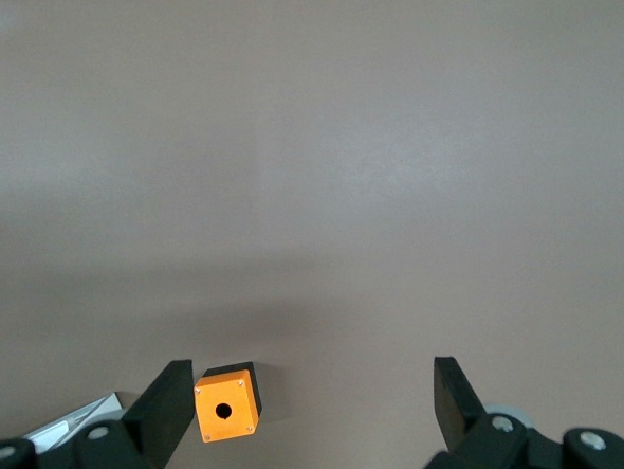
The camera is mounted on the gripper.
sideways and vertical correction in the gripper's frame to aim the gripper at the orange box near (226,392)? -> Go 14.0 centimetres left and 22.1 centimetres down.
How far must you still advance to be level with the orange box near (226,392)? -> 36.5 centimetres forward.
